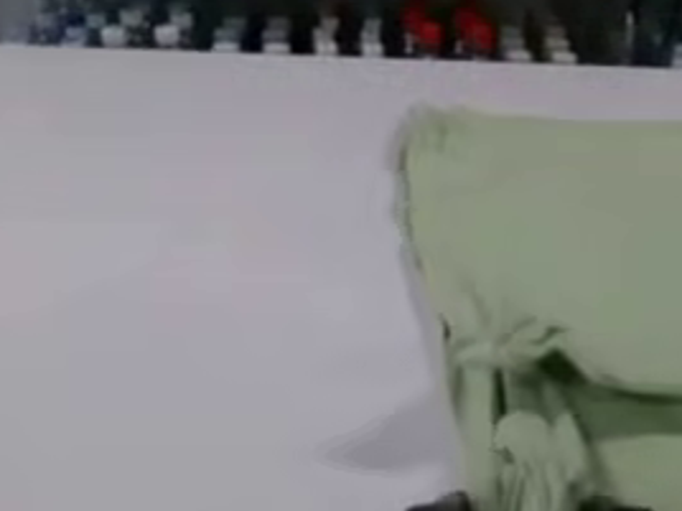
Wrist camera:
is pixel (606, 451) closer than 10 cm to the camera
No.
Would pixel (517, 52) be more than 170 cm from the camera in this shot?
No.
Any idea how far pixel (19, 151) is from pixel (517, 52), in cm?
I'd say 96.9 cm.
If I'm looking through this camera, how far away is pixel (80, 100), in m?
Maybe 0.503 m.
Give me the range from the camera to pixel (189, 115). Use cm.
The depth is 48.7 cm.
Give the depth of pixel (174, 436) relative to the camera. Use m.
Approximately 0.273 m.
